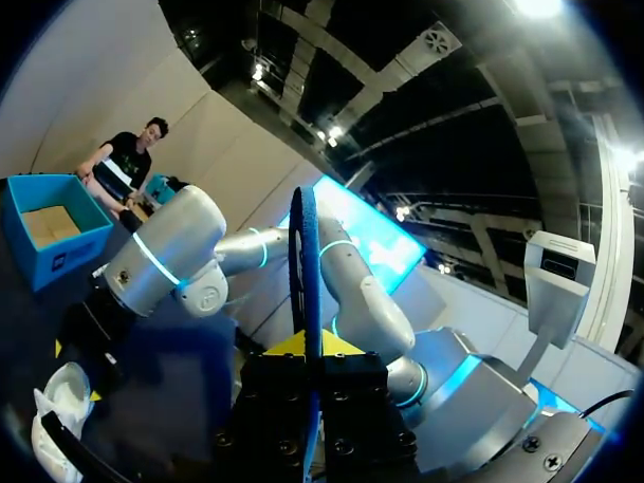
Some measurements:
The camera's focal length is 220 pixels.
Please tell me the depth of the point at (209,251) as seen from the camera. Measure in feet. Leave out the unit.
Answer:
0.9
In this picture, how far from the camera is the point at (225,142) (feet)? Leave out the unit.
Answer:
6.8
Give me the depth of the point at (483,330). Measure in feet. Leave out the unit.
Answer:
5.0
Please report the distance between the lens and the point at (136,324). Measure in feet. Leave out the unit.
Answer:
1.5
